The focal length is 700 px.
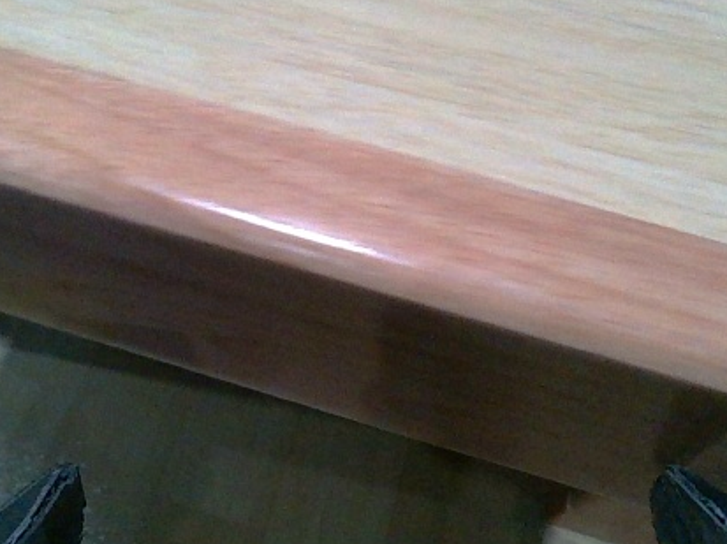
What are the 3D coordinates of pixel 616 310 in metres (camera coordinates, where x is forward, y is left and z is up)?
(0.085, -0.030, -0.005)

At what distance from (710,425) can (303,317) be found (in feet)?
0.184

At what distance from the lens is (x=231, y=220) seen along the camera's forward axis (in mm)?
86

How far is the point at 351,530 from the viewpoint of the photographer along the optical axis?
693 millimetres

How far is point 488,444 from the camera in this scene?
4.41 inches

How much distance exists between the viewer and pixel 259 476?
0.711m

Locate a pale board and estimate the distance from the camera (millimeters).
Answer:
(446, 25), 135 millimeters

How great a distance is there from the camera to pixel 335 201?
8.8cm

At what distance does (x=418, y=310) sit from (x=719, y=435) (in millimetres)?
46

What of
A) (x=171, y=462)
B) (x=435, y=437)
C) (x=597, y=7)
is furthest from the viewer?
(x=171, y=462)

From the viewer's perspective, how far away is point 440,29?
135mm

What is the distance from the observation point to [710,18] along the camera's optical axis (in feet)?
0.481

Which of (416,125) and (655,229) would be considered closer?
(655,229)

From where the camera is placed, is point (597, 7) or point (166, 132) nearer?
point (166, 132)

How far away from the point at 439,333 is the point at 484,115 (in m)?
0.047

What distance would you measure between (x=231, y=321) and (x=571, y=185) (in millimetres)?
57

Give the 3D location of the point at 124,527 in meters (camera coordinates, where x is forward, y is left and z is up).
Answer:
(0.664, 0.239, -0.255)

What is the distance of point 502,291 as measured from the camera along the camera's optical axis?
0.084 meters
